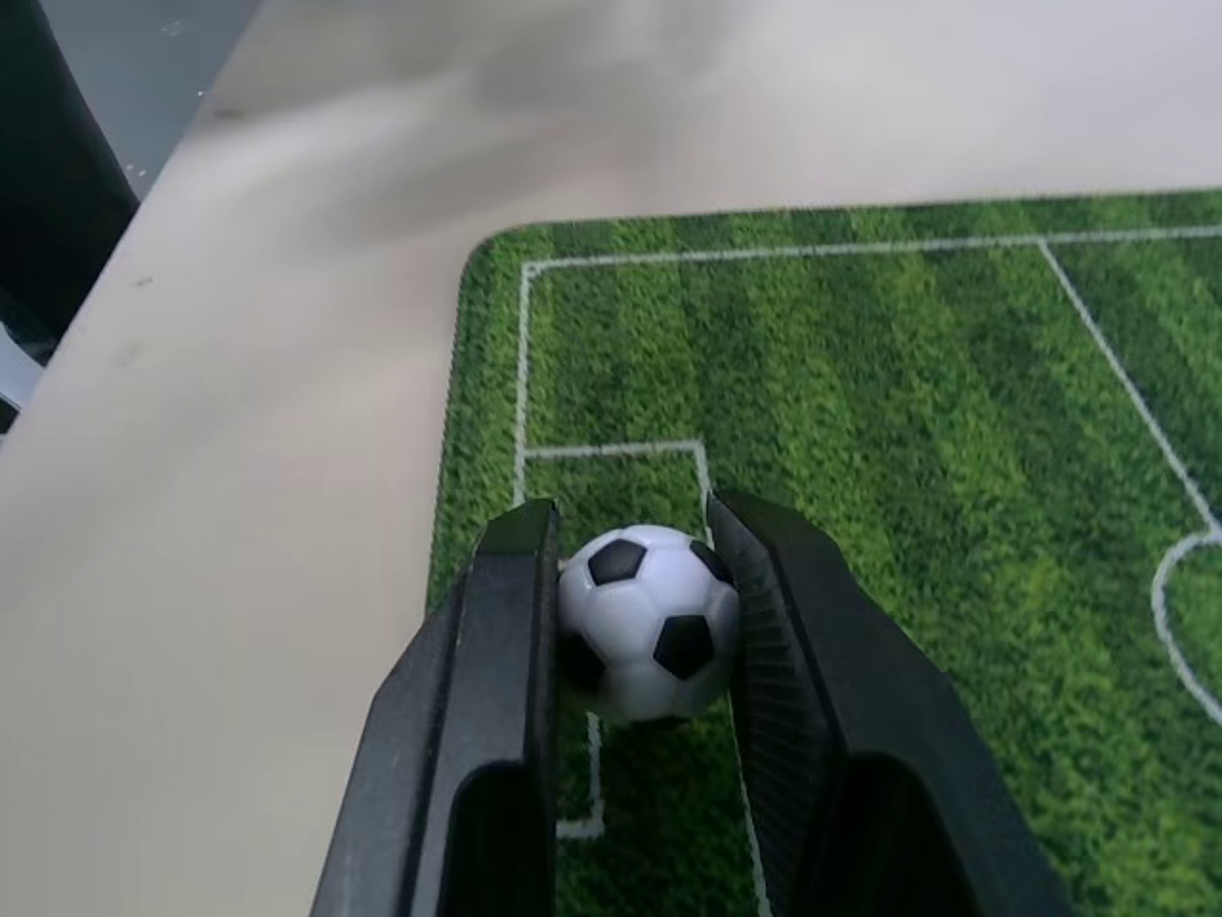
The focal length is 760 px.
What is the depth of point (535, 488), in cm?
12.6
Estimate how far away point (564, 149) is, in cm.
18.9
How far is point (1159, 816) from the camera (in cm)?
9.1
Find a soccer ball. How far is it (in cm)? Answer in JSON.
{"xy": [646, 621], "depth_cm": 8.1}
